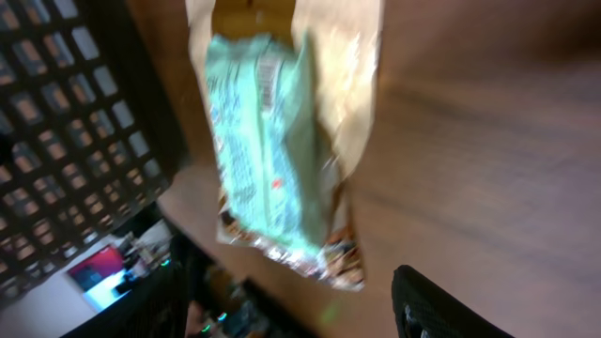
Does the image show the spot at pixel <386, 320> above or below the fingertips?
The spot at pixel <386, 320> appears below the fingertips in the image.

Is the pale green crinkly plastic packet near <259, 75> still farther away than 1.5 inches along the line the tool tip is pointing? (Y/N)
Y

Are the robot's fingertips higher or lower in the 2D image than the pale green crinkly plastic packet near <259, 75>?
In the 2D image, the robot's fingertips appear lower than the pale green crinkly plastic packet near <259, 75>.

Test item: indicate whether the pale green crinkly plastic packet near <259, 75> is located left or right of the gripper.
Left, that's it.

